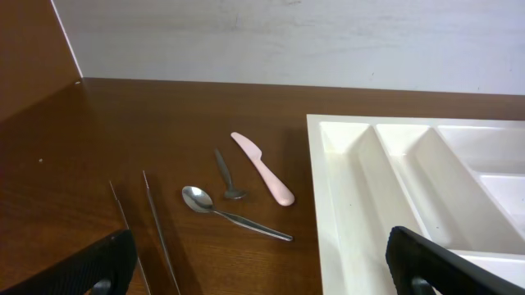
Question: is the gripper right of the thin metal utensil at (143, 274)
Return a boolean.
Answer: true

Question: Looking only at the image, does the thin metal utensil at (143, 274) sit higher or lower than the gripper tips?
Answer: lower

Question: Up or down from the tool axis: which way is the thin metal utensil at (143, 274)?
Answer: down

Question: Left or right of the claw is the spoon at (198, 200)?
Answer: left

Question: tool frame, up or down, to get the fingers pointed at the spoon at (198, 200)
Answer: down

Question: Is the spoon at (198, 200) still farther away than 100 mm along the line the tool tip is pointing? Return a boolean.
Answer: true

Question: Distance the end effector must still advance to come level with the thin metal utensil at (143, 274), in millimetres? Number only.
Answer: 102

